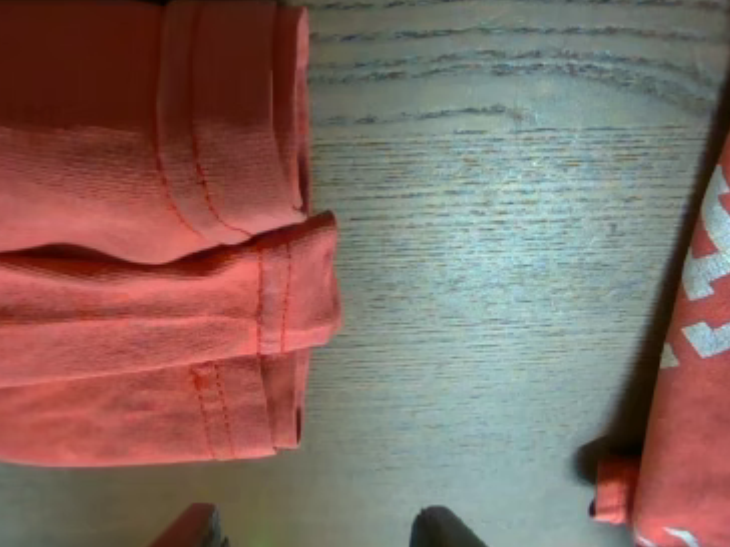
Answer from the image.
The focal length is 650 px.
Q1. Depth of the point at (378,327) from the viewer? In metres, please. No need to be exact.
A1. Around 0.19 m

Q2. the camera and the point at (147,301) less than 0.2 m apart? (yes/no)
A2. Yes

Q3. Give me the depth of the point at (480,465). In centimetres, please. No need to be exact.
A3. Around 25 cm

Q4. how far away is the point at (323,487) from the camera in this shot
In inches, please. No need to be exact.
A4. Around 10 in

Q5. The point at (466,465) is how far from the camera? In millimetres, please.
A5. Around 251 mm

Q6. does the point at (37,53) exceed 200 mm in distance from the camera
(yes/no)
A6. No

